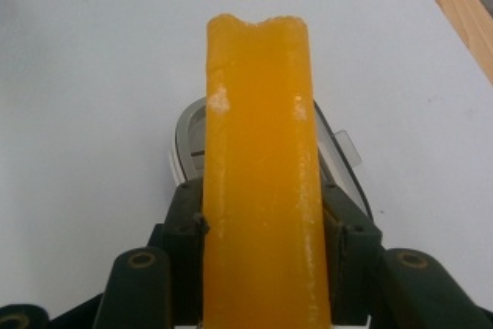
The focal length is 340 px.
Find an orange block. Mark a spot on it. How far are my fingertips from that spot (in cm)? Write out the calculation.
Where the fingertips would meet: pixel (254, 205), depth ≈ 11.2 cm
Orange block: pixel (265, 295), depth ≈ 7.7 cm
Forward = object depth - fingertip depth = 7.7 - 11.2 = -3.5 cm
Right of the fingertips ≈ 0.0 cm
Down from the fingertips ≈ 1.9 cm
Distance = √(forward² + right² + down²) = √((-3.5)² + 0.0² + 1.9²) = 4.0 cm
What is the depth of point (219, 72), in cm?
9.0
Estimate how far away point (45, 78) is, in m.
0.248
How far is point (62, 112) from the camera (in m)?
0.240
